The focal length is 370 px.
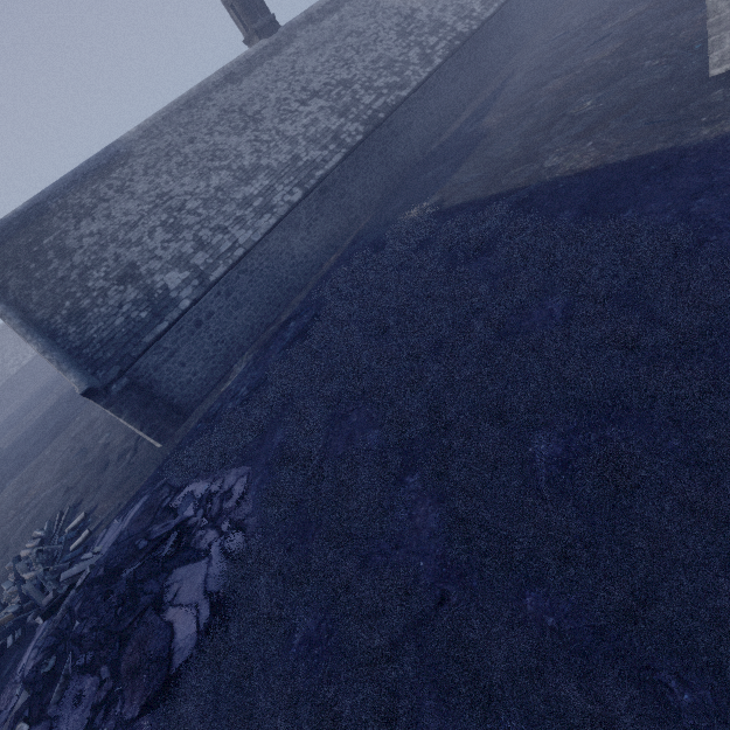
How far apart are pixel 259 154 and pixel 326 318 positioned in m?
10.2

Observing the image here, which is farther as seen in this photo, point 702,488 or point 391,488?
point 391,488

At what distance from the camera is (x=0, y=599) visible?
12.8m

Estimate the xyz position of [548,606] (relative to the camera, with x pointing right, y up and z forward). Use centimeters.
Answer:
(217, -286, 442)

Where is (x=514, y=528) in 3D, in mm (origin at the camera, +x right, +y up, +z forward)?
(1986, -2170, 4955)

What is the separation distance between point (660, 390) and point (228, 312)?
14.3 m

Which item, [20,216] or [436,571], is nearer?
[436,571]

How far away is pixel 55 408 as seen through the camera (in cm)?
3337

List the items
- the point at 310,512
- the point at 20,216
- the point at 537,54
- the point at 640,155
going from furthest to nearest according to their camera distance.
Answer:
the point at 537,54, the point at 20,216, the point at 640,155, the point at 310,512

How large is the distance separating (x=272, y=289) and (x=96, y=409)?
16591 mm

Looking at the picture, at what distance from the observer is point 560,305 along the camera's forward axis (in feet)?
24.1

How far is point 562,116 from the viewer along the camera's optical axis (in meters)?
13.7

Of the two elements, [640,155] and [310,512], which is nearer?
[310,512]

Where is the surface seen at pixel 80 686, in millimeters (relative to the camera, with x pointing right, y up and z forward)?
(-5531, -6236, 7334)

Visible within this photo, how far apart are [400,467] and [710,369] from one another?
15.3ft

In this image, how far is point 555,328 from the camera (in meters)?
6.72

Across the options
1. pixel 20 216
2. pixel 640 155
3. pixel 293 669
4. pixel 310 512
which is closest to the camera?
pixel 293 669

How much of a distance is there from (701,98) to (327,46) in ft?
64.4

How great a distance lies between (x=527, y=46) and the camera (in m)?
24.6

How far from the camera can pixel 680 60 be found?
11523 millimetres

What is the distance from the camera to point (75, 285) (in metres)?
14.4

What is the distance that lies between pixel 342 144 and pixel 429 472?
1706 cm

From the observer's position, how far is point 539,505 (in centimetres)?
487
